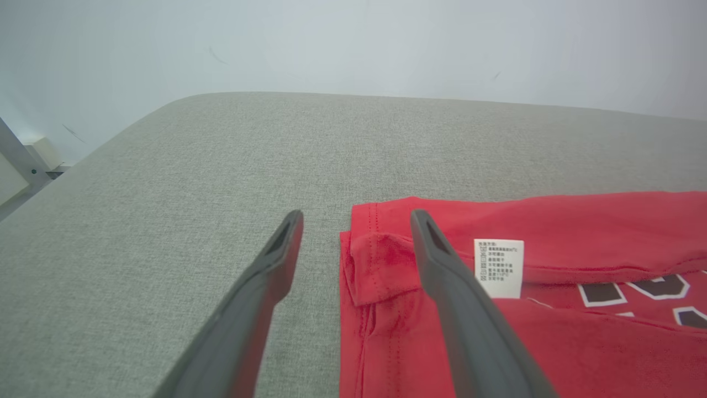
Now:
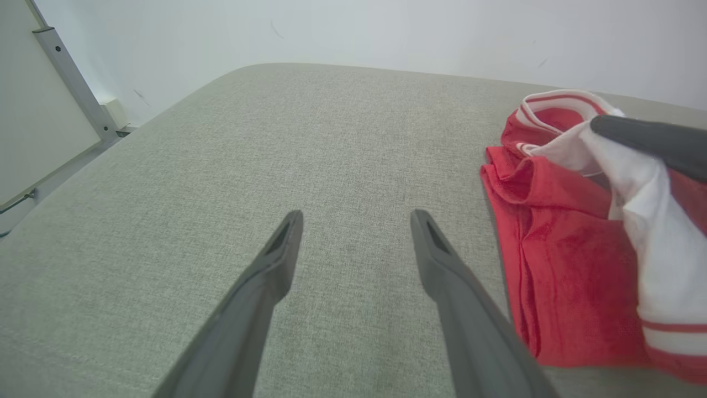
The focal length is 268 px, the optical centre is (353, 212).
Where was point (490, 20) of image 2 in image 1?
[439, 38]
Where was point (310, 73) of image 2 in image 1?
[248, 106]
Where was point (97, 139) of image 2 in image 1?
[24, 184]
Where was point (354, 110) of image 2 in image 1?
[292, 154]
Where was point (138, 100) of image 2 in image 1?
[70, 137]
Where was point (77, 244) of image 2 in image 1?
out of view
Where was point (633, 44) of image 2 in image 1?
[580, 54]
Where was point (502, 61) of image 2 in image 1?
[454, 78]
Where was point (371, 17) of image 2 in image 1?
[317, 38]
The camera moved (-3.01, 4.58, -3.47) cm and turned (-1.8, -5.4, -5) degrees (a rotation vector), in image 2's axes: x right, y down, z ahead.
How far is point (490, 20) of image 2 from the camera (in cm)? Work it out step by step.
In image 1: (439, 38)
Lens distortion: too large to triangulate
Depth ≈ 51.6 cm
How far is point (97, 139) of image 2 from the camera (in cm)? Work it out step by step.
In image 1: (24, 184)
Lens distortion: too large to triangulate
Depth ≈ 69.1 cm
